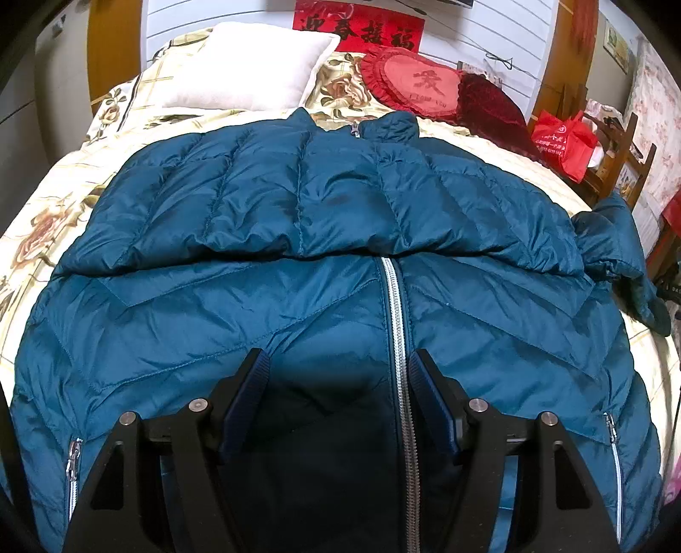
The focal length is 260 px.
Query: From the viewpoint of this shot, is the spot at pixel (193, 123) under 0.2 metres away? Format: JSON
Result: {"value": false}
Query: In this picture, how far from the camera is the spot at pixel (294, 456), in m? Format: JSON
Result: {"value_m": 0.084}
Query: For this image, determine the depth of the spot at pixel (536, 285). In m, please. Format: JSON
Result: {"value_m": 0.155}
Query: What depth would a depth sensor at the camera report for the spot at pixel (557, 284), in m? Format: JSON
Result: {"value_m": 0.158}
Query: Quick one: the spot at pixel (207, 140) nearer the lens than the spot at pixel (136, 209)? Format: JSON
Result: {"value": false}
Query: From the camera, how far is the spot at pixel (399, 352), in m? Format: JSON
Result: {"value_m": 0.121}
